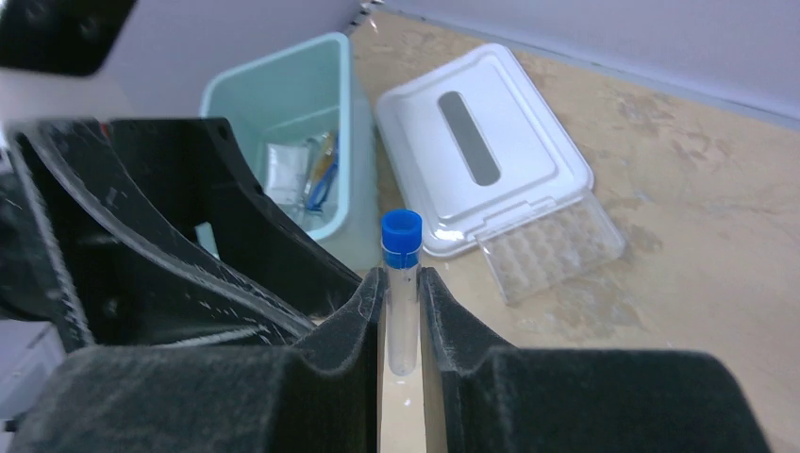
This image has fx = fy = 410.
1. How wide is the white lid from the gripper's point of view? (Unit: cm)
It's about 21.3 centimeters across.
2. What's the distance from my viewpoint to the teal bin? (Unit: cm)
58.3 centimeters from the camera.
